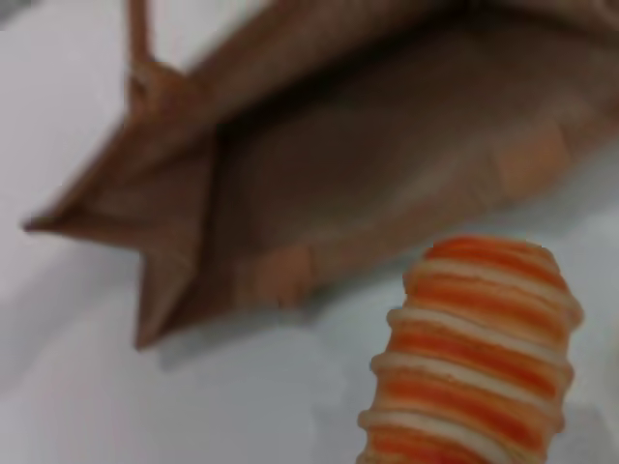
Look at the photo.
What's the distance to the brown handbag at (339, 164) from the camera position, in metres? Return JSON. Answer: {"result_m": 0.417}
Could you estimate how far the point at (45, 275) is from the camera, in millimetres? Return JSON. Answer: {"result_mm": 457}
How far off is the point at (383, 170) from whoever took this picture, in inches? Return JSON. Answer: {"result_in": 15.7}
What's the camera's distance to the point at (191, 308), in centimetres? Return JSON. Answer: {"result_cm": 37.7}
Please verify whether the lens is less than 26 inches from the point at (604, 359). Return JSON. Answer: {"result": true}
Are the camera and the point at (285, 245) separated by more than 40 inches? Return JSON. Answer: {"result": false}
